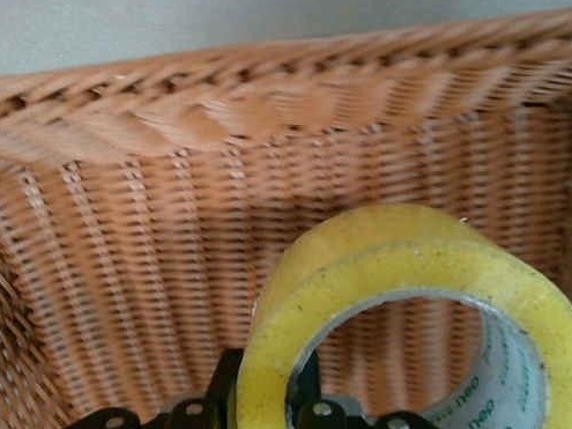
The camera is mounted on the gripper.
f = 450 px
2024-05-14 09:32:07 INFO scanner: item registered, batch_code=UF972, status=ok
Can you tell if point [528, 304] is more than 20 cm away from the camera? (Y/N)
N.
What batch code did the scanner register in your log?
The batch code registered was UF972.
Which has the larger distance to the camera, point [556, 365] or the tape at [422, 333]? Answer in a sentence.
Depth comparison of point [556, 365] and the tape at [422, 333]: the farther is the tape at [422, 333].
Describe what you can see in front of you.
A roll of yellowish tape is at the lower right, with black gripper parts at the bottom of the view. Behind it is the woven brown side of a wicker basket with a braided rim. A plain grey surface shows beyond the rim at the top.
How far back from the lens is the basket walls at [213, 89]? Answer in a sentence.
The range from the camera to the basket walls at [213, 89] is 13.5 cm.
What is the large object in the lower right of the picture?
It is a roll of yellowish tape.
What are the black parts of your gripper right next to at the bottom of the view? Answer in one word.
Tape
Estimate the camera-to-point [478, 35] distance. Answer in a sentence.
The camera is separated from point [478, 35] by 13.0 cm.
